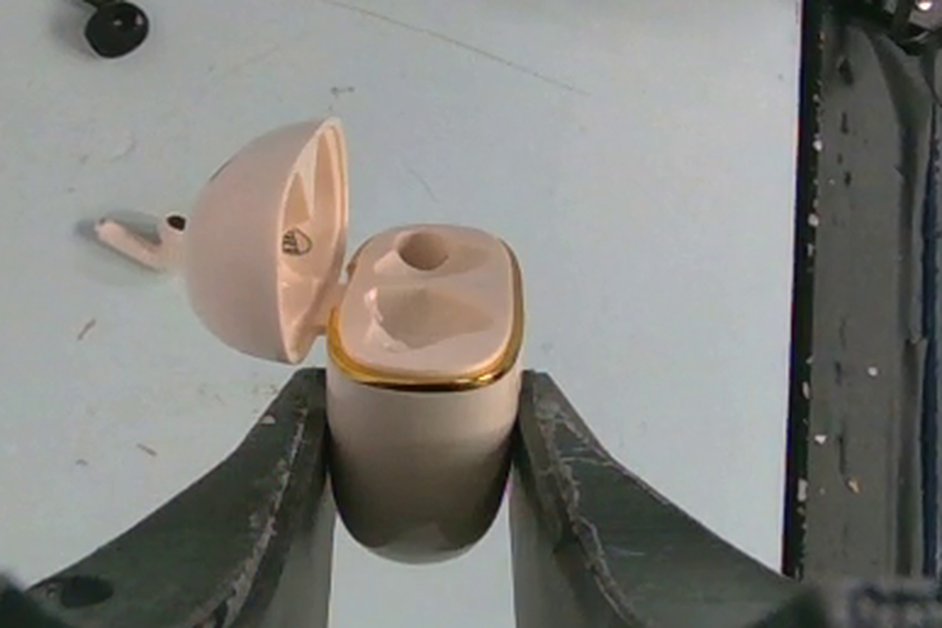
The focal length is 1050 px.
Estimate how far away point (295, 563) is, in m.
0.099
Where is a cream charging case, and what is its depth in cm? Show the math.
Location: (410, 300)
Opposite edges: (234, 159), (505, 479)
Size in pixels = √((505 − 234)² + (479 − 159)²) = 419 px
Real size ≈ 4.8 cm
Depth = focal length × real size ÷ size in pixels = 1050 × 4.8 ÷ 419 = 12.0 cm
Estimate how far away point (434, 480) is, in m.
0.117
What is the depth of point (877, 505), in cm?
38.2
